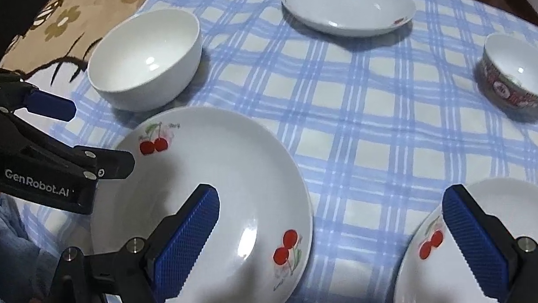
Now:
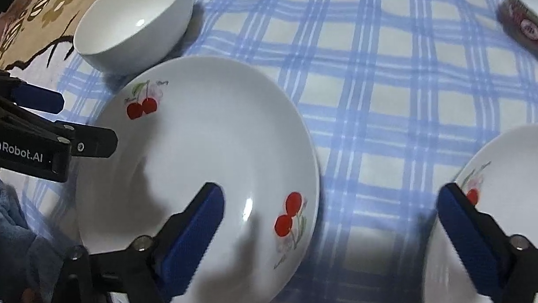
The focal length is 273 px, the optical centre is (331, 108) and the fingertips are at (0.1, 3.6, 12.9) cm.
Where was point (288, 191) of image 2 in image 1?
[285, 228]
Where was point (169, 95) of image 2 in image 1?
[179, 137]
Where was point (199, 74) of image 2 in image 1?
[208, 122]
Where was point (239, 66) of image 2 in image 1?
[243, 119]
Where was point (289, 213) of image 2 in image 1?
[286, 246]
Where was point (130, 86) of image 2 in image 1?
[144, 125]
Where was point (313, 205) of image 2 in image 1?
[307, 241]
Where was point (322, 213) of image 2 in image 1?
[313, 247]
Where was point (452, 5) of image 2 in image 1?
[433, 67]
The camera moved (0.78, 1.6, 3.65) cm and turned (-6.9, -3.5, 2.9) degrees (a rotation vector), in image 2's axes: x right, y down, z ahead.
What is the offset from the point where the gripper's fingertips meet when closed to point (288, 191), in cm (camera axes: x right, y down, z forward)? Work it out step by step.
Match in image 1: (285, 228)
Lens distortion: too large to triangulate
Estimated depth ≈ 15.7 cm
Right of the camera ≈ -2.6 cm
Down from the camera ≈ 4.9 cm
Offset = (right, down, depth) − fingertips = (-2.6, 4.9, 15.7) − (0.1, 3.6, 12.9) = (-2.7, 1.3, 2.8) cm
Between the fingers? no
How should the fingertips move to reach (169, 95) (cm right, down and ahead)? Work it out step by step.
Match in image 1: (179, 137)
Lens distortion: too large to triangulate
Estimated depth ≈ 19.1 cm
Right of the camera ≈ -13.0 cm
Down from the camera ≈ -1.0 cm
Offset = (right, down, depth) − fingertips = (-13.0, -1.0, 19.1) − (0.1, 3.6, 12.9) = (-13.1, -4.6, 6.2) cm
Between the fingers? no
